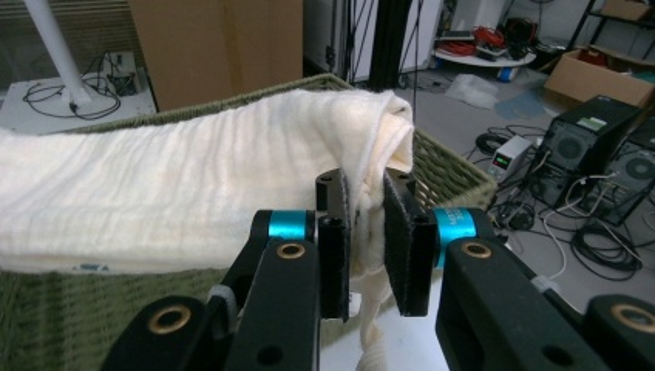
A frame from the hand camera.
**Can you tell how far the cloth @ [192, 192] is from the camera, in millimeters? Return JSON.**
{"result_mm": 146}

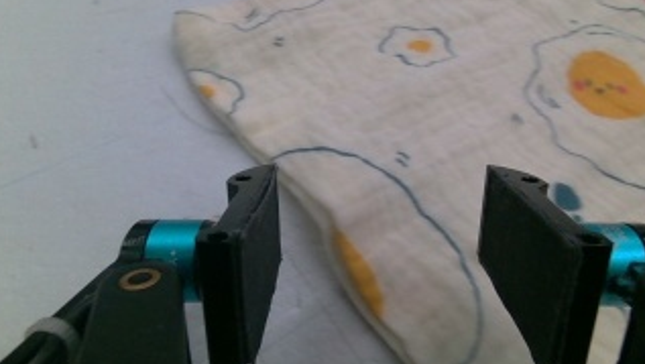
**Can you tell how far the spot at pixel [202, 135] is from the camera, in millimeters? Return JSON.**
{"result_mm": 147}

